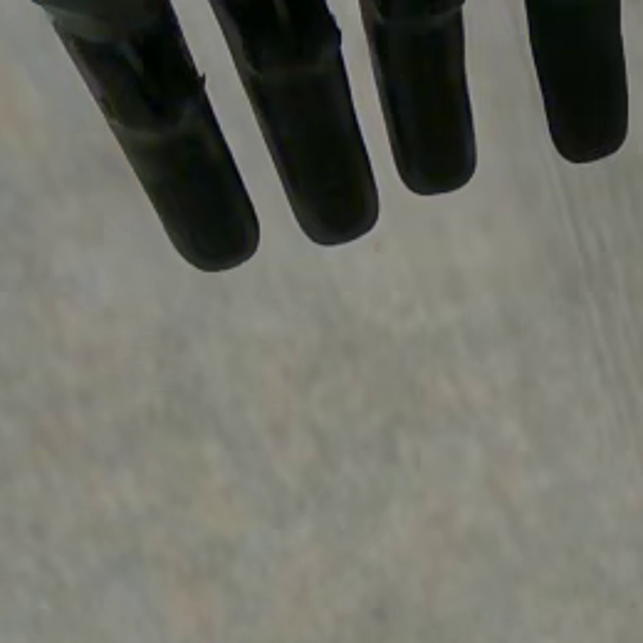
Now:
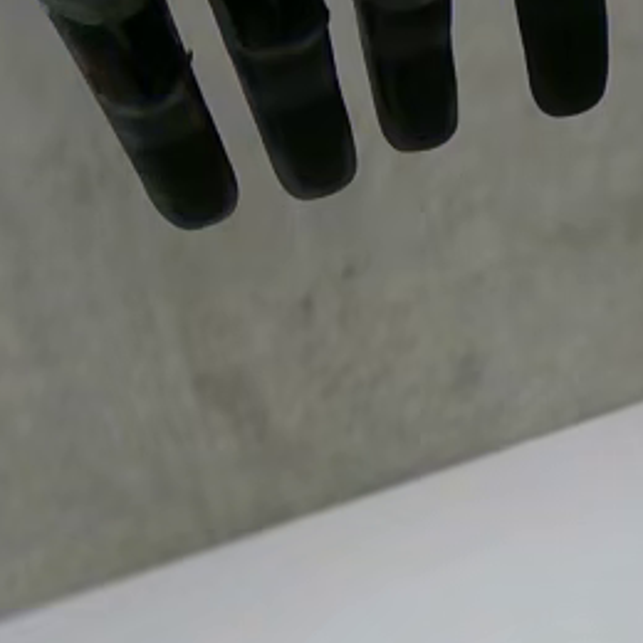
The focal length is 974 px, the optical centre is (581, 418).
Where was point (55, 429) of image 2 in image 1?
[559, 522]
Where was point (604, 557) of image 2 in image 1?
out of view
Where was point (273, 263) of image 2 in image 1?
out of view
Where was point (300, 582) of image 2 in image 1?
out of view
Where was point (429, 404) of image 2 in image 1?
out of view
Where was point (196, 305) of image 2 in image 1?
out of view
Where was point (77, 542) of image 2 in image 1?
[582, 633]
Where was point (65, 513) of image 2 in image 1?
[570, 604]
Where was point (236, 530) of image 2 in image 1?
out of view
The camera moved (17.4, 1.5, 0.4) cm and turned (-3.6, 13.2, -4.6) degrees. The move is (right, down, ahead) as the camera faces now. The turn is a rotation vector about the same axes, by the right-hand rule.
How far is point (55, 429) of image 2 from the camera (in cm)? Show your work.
Same point in image 1: (559, 522)
Lens distortion: small
Without the rotation = (559, 522) rotated by (3.6, -13.2, 4.6) degrees = (324, 451)
Parallax in x = 324 − 55 = 269 px
Pixels from centre = 324 − 581 = -257 px
Depth = (focal length × move right − pixels from centre × move ahead) / parallax = (974 × 17.4 − (-257) × 0.4) / 269 = (16947.6 − (-102.8)) / 269 = 17050.4 / 269 = 63.4 cm
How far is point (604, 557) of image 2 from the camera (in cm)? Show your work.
Same point in image 1: out of view, so can't triangulate
Depth by eye ≈ 54.7 cm
